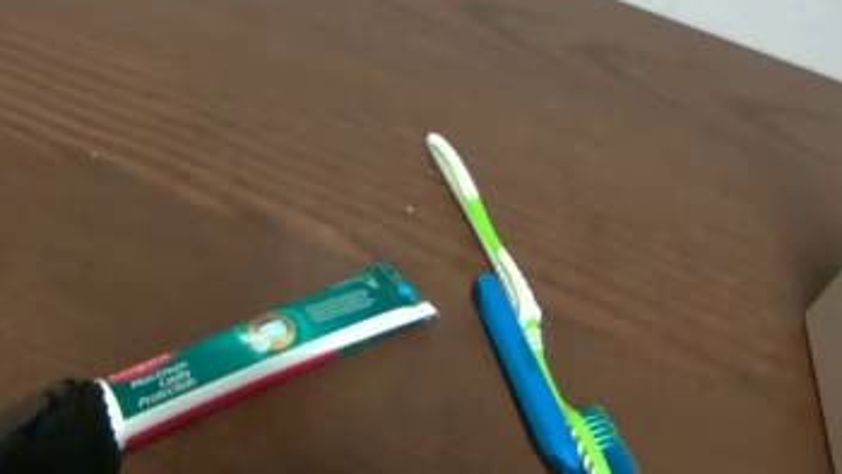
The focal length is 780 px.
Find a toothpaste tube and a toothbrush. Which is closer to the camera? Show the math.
Toothpaste tube: at (188, 381), depth ≈ 23.6 cm
Toothbrush: at (600, 448), depth ≈ 27.2 cm
Comparison: 23.6 < 27.2
Closer: toothpaste tube
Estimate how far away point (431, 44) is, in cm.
47.4
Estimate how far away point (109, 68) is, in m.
0.366
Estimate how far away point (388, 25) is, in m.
0.475
